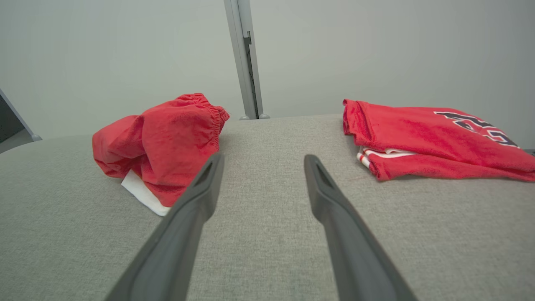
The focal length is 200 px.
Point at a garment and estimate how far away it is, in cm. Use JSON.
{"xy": [160, 143], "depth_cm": 19.6}
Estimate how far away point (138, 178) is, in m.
0.245
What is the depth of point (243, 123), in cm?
40.9
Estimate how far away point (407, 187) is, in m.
0.218
